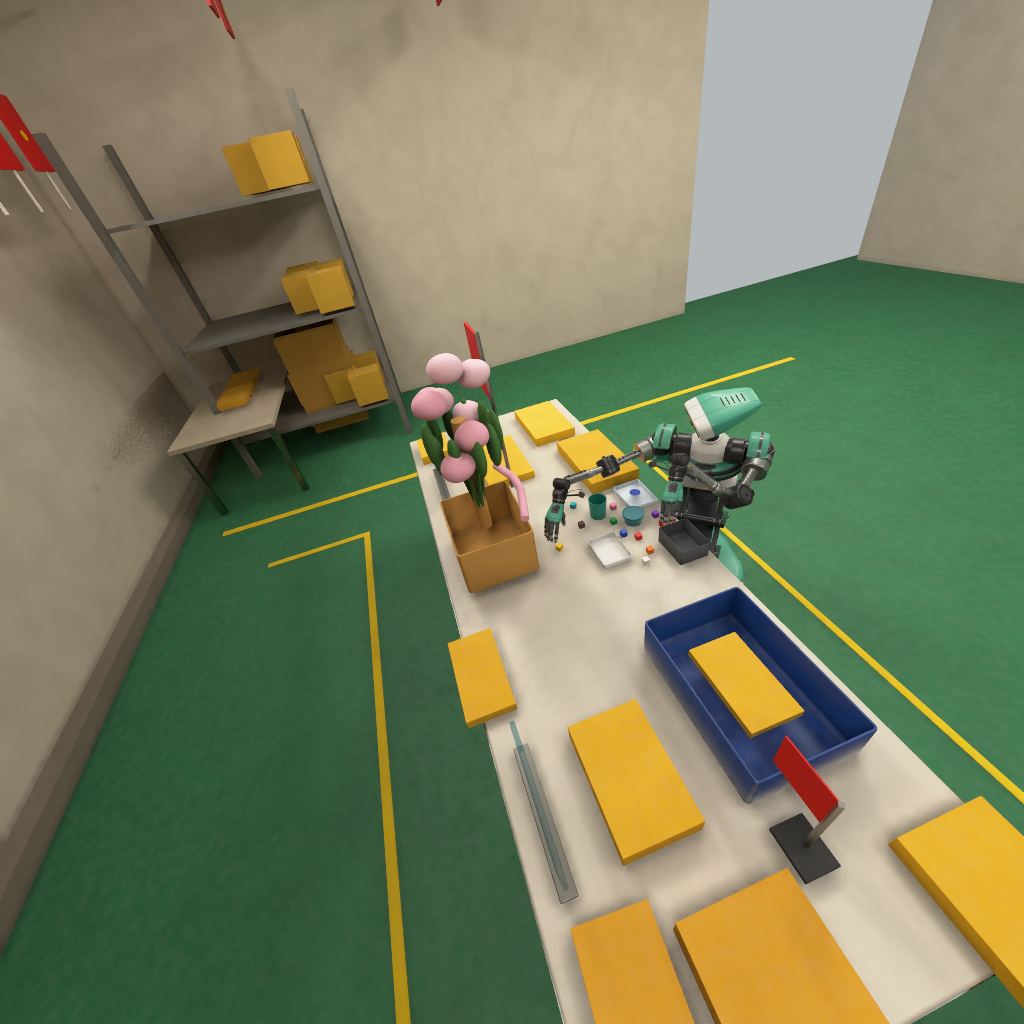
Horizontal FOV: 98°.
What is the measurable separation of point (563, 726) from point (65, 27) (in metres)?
6.304

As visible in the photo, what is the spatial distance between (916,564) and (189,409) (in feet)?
23.258

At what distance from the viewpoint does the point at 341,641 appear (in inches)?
114.48

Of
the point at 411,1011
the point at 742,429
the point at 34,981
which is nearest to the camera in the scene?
the point at 411,1011

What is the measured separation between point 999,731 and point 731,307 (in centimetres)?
612.5

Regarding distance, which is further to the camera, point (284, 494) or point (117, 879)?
point (284, 494)

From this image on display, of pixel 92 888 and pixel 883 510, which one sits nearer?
pixel 92 888

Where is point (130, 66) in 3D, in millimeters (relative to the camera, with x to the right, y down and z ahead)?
(-3251, -3796, 3748)

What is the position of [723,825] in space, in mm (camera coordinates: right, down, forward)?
(576, 854, 1198)

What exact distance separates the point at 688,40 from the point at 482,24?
2305 mm

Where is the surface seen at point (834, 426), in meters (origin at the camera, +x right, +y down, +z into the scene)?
(2.810, -0.745, 3.833)

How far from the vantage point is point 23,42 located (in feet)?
11.549

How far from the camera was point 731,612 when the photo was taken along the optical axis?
5.488ft

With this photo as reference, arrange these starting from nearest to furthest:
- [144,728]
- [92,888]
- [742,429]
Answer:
[92,888] → [144,728] → [742,429]

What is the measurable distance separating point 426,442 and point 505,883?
71.77 inches

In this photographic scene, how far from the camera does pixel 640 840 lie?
3.759ft

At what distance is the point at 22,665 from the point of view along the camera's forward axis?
2.531 metres

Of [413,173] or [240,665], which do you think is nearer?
[240,665]

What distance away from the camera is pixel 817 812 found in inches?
39.66

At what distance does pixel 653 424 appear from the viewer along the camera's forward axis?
4342 mm

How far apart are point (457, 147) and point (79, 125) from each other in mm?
3354

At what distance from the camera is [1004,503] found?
9.476 ft

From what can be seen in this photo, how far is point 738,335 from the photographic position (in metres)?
5.654
